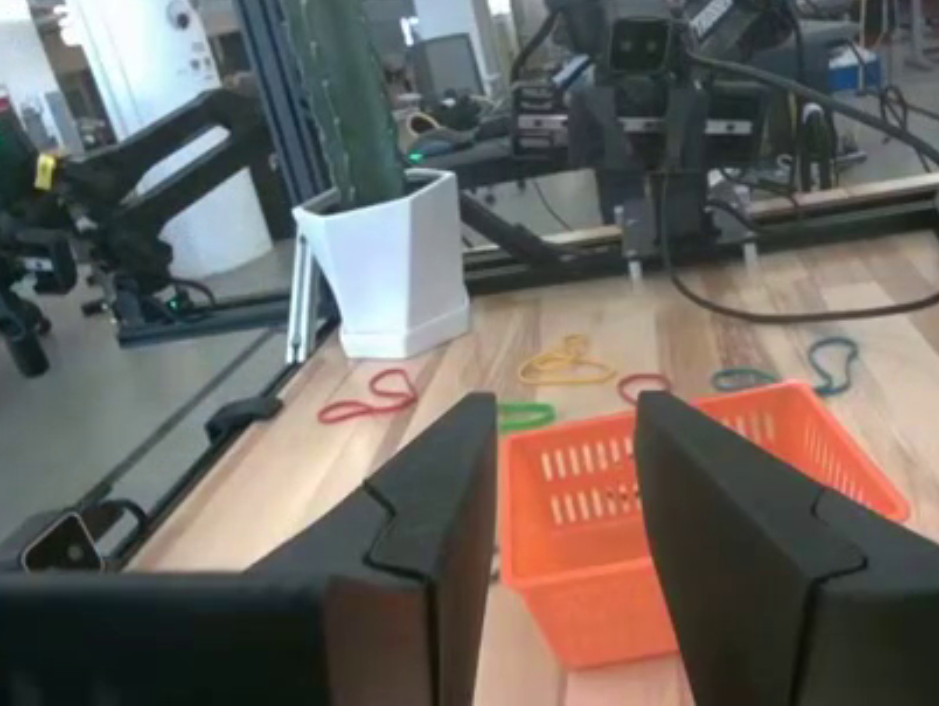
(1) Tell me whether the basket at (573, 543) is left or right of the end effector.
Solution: right
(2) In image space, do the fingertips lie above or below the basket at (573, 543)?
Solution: above
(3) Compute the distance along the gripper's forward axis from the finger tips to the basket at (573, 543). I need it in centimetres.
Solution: 21.6 centimeters
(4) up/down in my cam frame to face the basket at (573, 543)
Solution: down
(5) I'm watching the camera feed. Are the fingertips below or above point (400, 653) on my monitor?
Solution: above
